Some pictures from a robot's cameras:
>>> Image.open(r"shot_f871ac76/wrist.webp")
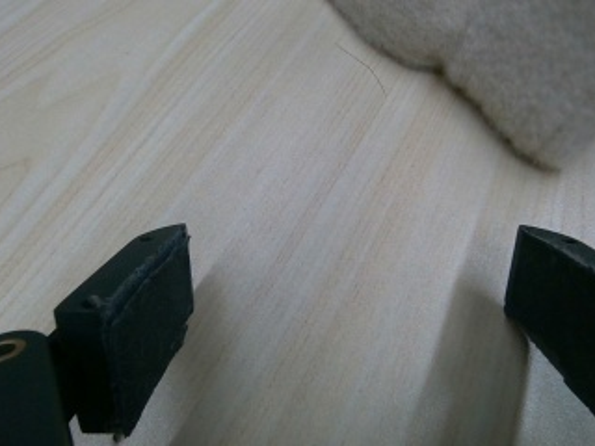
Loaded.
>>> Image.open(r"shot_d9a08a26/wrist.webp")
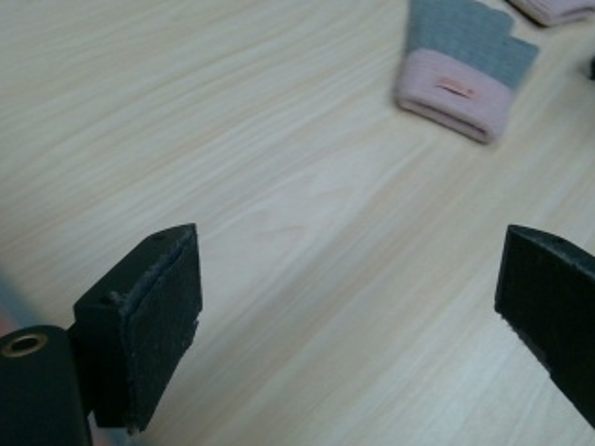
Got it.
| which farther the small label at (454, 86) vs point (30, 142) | the small label at (454, 86) |
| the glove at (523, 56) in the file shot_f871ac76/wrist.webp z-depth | 0.118 m |
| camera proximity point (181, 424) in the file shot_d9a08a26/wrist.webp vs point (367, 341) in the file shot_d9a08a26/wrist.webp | point (181, 424) in the file shot_d9a08a26/wrist.webp |
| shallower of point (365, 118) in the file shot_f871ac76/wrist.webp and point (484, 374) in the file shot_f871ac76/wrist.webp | point (484, 374) in the file shot_f871ac76/wrist.webp |
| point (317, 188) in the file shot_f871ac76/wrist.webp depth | 0.121 m |
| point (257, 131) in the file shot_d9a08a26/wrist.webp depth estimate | 0.261 m |
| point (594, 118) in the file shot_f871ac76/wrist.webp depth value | 0.110 m |
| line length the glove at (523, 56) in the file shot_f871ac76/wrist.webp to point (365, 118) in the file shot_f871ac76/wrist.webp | 0.050 m |
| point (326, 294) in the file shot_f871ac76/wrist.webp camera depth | 0.106 m |
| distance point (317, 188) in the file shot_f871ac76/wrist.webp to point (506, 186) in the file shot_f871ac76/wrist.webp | 0.057 m |
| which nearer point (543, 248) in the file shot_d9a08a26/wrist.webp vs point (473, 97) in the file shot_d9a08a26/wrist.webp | point (543, 248) in the file shot_d9a08a26/wrist.webp |
